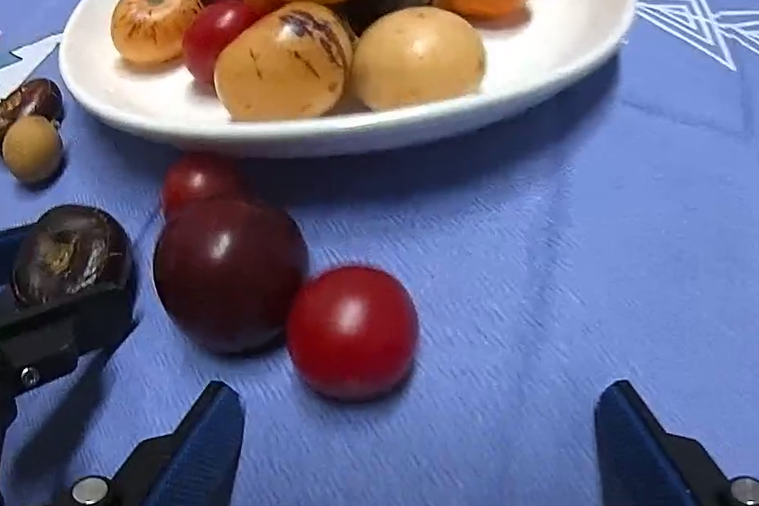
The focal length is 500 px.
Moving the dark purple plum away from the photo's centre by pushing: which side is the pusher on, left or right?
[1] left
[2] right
2
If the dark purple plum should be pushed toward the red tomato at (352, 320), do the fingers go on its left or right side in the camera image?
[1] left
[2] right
1
